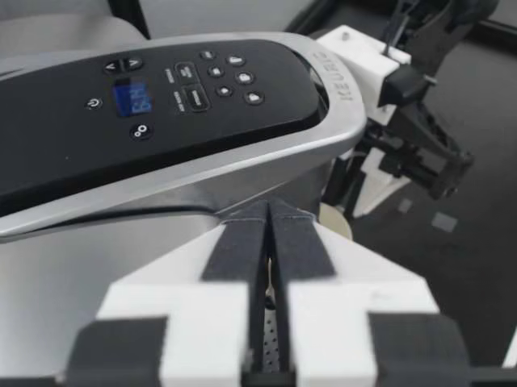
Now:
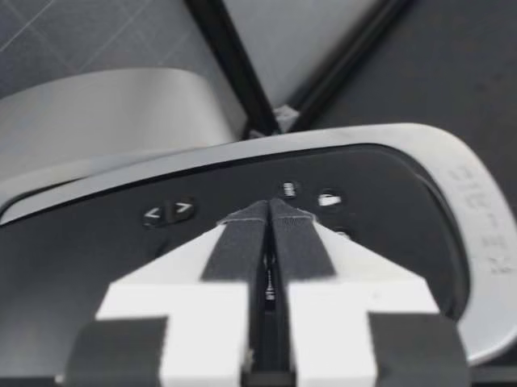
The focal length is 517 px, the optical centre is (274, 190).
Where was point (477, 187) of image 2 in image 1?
[331, 62]
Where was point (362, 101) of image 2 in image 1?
hidden
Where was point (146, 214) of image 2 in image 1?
[106, 67]
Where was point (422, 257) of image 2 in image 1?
[298, 88]
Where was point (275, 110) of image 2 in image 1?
hidden
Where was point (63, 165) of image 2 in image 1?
[33, 53]
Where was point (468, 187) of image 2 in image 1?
[326, 61]
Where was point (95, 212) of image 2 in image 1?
[65, 68]
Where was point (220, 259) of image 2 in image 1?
on the gripper
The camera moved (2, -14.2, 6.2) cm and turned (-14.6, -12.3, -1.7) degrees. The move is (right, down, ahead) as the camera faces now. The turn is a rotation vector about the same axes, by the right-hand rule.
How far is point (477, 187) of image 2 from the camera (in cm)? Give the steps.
In image 1: (331, 62)
Lens distortion: small
Corrected for the turn = (331, 62) rotated by (14.6, 12.3, 1.7) degrees = (468, -99)
Shift in y = -99 - 187 = -286 px
Pixels from centre = -99 - 190 = -289 px
Depth = (focal length * move down - pixels from centre * move ahead) / shift = (517 * (-14.2) - (-289) * 6.2) / (-286) = (-7341.4 - (-1791.8)) / (-286) = -5549.6 / (-286) = 19.4 cm
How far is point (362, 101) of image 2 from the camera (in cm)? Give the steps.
In image 1: hidden, so can't triangulate
Depth ≈ 54.5 cm
